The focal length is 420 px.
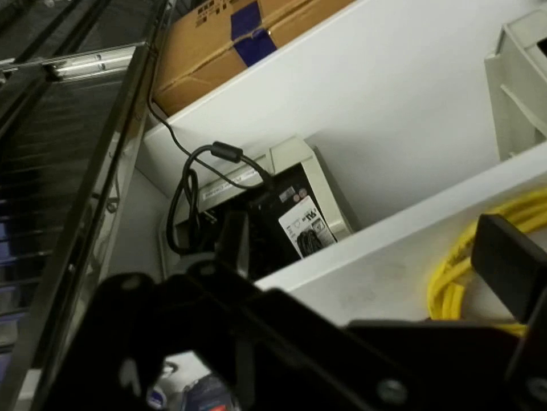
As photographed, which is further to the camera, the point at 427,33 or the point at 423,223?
the point at 427,33

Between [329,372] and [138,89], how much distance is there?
558 millimetres

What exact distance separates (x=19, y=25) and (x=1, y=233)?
2.555ft

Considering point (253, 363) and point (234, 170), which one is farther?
point (234, 170)

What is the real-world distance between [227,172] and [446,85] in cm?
29.2

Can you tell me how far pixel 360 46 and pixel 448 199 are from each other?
1.031 ft

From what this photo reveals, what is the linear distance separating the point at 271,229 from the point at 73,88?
39.6cm

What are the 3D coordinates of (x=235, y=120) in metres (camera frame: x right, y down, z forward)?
(-0.047, -0.104, 0.518)

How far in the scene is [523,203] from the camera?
20.1cm

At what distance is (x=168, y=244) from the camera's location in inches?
19.10

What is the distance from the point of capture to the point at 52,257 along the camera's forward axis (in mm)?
314

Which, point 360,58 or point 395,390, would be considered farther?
point 360,58

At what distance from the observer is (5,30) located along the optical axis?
0.929 meters

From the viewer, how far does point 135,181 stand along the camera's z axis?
20.54 inches

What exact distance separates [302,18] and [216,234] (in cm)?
30.8

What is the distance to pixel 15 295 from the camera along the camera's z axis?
0.998 feet

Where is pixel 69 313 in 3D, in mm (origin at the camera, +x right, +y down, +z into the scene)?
(-139, 73, 289)

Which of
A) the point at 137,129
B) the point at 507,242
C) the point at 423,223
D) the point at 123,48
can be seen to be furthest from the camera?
the point at 123,48

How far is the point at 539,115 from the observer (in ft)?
1.429

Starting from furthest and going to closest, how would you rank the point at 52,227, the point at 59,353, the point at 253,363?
the point at 52,227
the point at 59,353
the point at 253,363

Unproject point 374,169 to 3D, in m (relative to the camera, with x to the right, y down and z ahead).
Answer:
(0.142, -0.051, 0.584)

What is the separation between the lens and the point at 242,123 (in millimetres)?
520

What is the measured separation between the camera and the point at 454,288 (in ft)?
0.743
